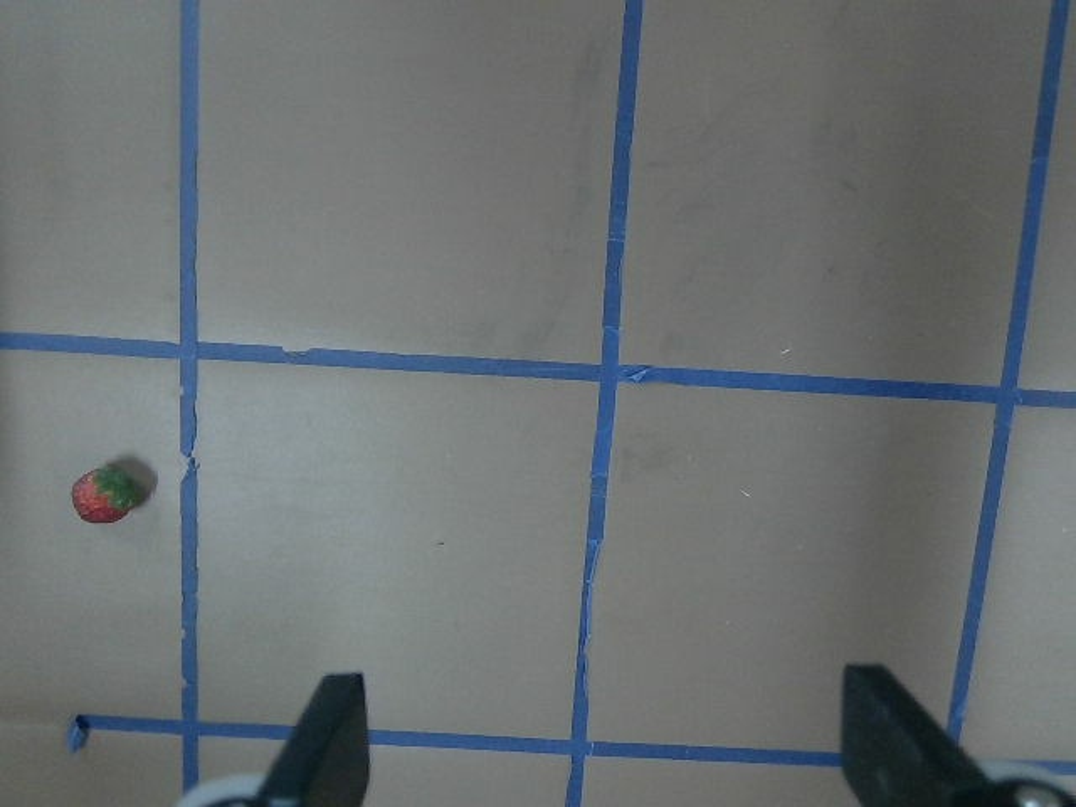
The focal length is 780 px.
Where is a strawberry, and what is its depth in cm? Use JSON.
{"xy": [106, 495], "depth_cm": 43.6}
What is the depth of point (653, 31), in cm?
42.6
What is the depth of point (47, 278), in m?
0.444
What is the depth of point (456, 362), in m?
0.454
